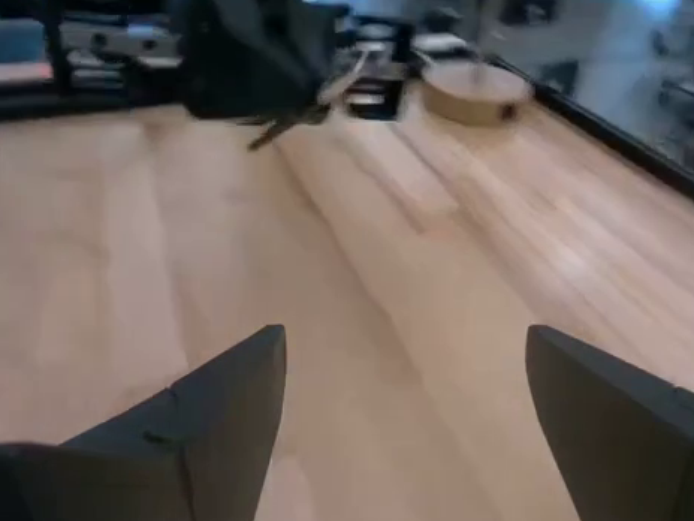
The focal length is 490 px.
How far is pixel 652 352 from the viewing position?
0.348 metres

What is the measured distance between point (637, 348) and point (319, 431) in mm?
243

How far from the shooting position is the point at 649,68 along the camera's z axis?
3.404 m

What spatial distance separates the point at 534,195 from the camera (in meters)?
0.501

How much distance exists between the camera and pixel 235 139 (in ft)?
1.826

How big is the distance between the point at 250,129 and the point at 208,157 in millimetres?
77

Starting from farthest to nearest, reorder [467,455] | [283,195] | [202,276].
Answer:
1. [283,195]
2. [202,276]
3. [467,455]

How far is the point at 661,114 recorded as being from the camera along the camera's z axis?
9.216ft

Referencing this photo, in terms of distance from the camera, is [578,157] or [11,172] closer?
[11,172]

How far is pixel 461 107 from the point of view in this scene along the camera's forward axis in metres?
0.613

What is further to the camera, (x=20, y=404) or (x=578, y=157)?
(x=578, y=157)

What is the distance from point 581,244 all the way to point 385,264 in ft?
0.620

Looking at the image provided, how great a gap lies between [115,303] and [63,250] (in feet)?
0.272

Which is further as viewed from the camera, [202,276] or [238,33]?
[202,276]

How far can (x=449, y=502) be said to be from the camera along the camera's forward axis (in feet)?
0.862

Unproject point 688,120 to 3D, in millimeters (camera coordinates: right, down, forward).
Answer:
(1949, -796, 2684)

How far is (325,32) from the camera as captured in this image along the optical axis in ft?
0.771

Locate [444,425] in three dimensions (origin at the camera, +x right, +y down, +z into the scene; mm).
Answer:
(61, 102, 298)

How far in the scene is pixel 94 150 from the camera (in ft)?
1.719

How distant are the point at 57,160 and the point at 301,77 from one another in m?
0.407

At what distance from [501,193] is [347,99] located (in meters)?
0.267

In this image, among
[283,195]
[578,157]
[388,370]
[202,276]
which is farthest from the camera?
[578,157]

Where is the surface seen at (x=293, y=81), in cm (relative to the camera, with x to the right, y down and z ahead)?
(-2.2, -7.5, 20.4)
